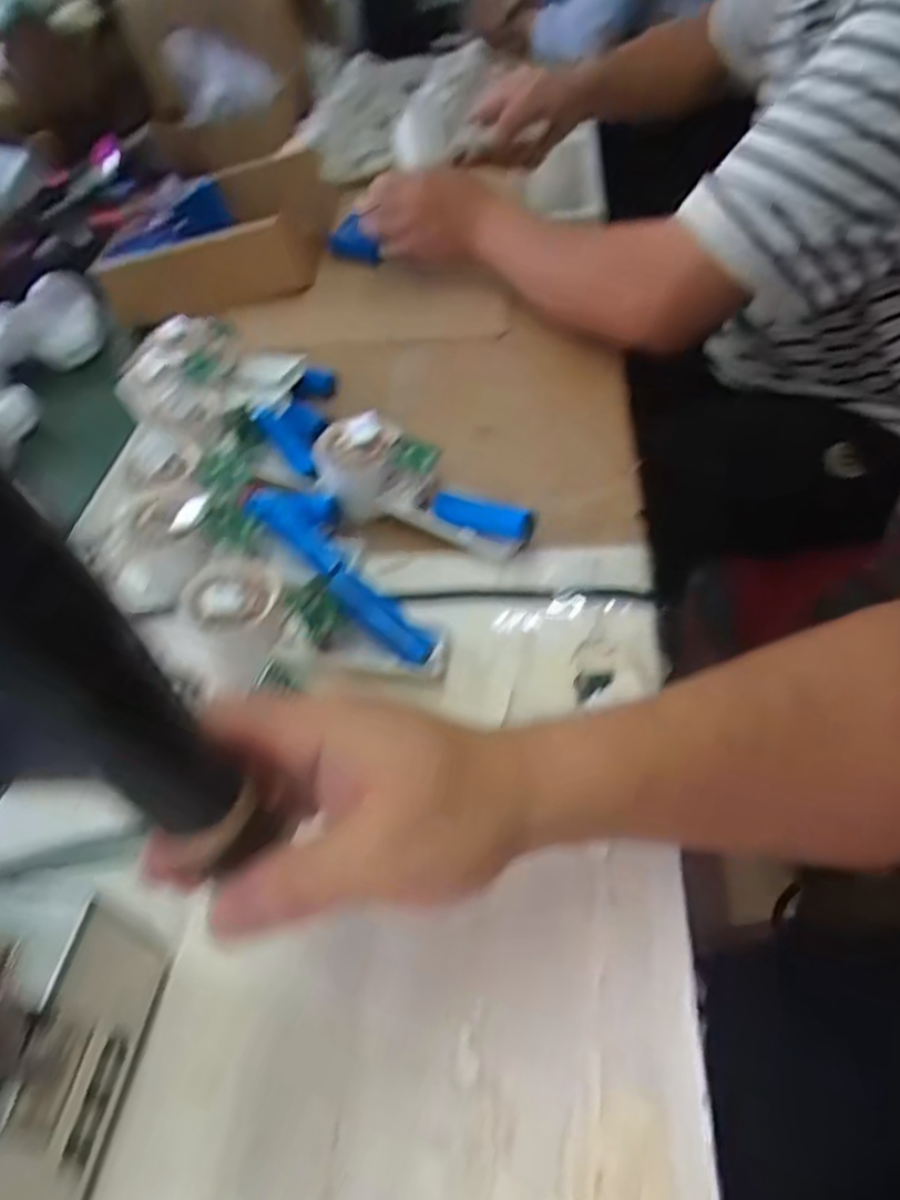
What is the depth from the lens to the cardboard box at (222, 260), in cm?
86.7
